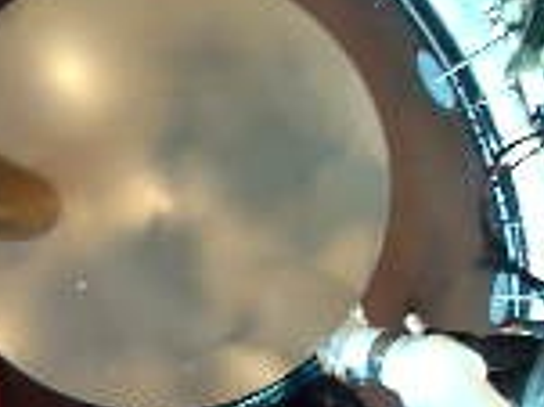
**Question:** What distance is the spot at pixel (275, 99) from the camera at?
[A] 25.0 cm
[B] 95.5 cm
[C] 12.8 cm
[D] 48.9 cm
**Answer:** D

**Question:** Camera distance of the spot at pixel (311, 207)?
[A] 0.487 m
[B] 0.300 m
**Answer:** A

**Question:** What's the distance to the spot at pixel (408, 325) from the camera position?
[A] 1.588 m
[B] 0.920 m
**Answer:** A

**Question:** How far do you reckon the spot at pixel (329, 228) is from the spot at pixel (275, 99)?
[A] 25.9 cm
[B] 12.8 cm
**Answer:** A

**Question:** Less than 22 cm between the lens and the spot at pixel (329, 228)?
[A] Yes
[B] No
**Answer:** B

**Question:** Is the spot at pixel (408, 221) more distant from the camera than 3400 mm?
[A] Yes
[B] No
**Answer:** B

